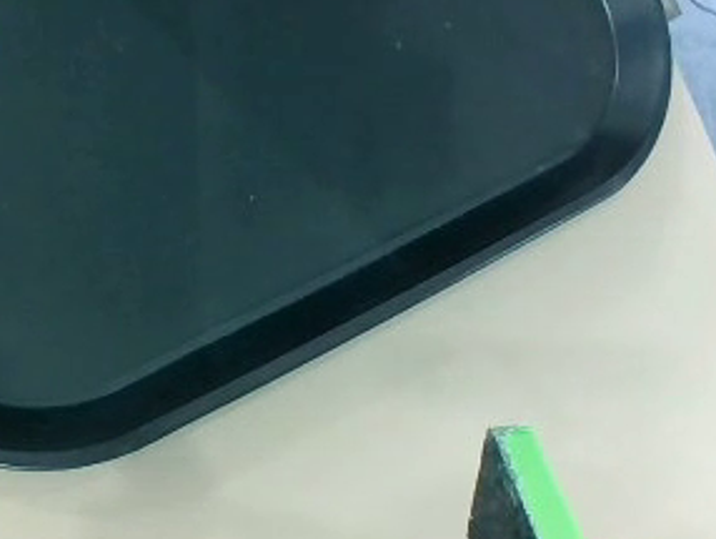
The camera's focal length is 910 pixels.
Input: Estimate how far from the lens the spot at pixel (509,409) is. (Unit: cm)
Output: 26.8 centimetres.
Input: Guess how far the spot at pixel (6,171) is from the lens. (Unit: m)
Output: 0.220 metres.
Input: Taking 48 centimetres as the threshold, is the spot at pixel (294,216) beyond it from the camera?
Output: No.
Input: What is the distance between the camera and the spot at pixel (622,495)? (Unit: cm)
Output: 28.0 centimetres.
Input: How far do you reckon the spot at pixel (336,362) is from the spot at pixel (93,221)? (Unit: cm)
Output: 7.7 centimetres.
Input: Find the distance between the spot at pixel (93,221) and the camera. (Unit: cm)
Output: 22.7 centimetres.
